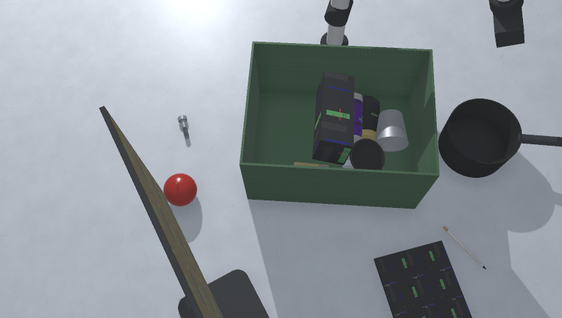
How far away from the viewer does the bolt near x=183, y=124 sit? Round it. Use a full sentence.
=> In this image, the depth of the bolt near x=183, y=124 is roughly 1.3m.
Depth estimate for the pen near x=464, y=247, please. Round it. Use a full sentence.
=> Seen from the camera, the pen near x=464, y=247 lies at a depth of 1.2m.
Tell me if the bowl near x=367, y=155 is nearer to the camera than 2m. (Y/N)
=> Y
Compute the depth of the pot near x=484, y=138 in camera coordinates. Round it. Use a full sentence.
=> The camera sees the pot near x=484, y=138 at a depth of 1.3m.
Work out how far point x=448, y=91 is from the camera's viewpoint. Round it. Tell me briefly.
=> The camera's distance to point x=448, y=91 comes out to 1.3m.
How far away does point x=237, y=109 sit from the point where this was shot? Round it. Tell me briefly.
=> The depth of point x=237, y=109 is 1.3m.
